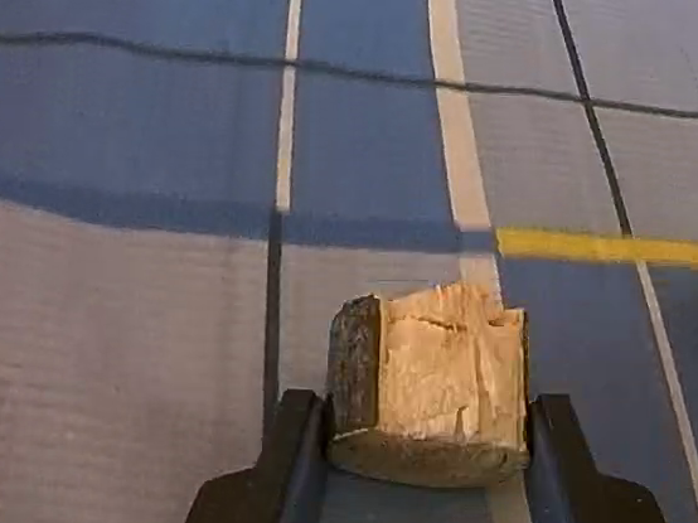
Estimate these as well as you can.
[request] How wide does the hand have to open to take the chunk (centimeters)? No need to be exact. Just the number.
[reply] 3
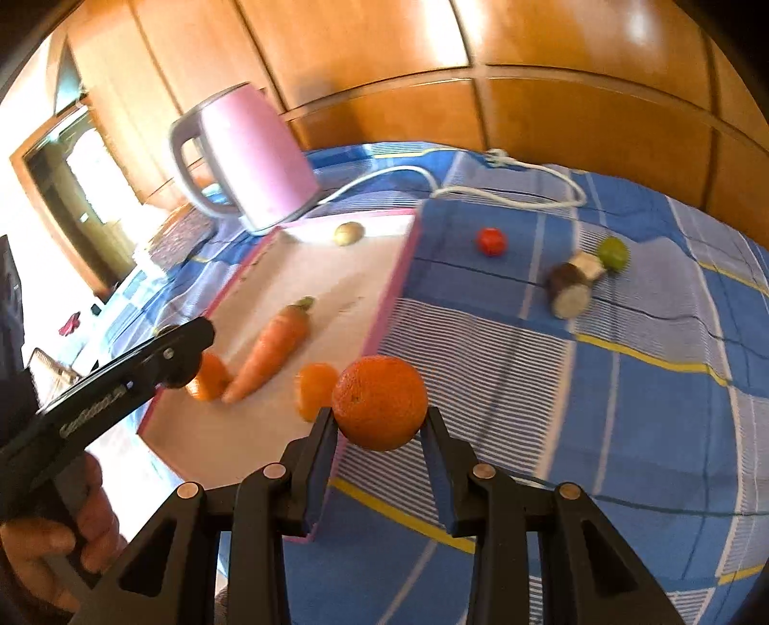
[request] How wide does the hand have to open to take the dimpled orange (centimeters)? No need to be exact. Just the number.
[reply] 4
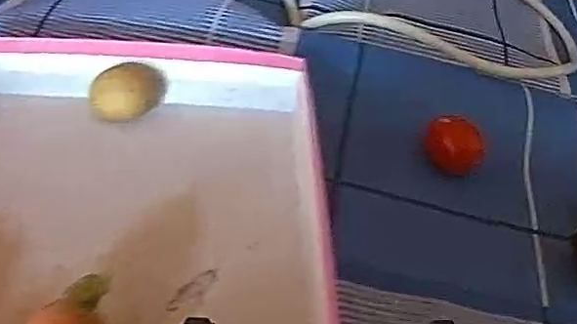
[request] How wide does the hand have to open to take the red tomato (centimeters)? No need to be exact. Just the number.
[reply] 3
